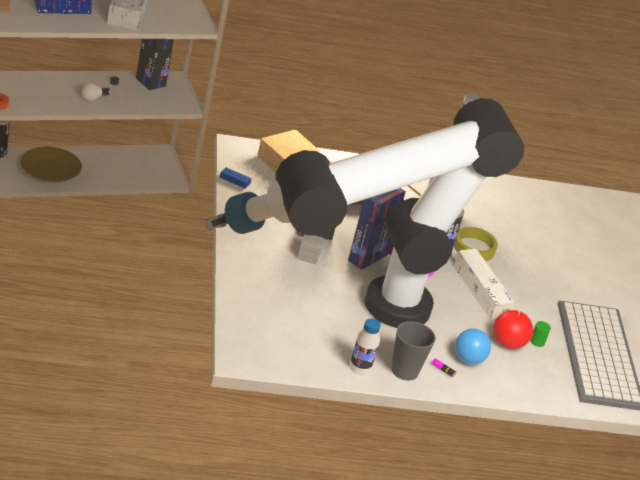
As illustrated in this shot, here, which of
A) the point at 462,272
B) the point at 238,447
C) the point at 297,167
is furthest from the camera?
the point at 238,447

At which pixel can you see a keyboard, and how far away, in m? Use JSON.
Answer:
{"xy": [599, 355], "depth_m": 3.058}

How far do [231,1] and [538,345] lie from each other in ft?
10.660

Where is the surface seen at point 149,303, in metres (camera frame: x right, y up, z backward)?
(-0.492, -0.183, -4.427)

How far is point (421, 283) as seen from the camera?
300.6 centimetres

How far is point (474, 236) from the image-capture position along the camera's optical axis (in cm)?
332.8

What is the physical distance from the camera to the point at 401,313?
300.9 cm

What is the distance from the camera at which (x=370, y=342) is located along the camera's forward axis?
112.06 inches

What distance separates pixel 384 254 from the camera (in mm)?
3201

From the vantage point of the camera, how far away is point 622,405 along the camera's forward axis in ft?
9.710

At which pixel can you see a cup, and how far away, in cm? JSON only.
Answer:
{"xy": [411, 349], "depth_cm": 284.7}

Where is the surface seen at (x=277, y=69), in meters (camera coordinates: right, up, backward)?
(-0.156, 0.628, -5.651)

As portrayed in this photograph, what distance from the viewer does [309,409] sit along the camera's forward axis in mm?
4200

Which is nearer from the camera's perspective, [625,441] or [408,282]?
[408,282]

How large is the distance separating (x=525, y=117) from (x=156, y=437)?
7.609 ft

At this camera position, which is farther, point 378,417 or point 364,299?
point 378,417

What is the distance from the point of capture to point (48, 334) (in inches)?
166.67

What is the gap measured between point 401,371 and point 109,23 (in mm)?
1982

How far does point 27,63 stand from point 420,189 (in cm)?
232.1
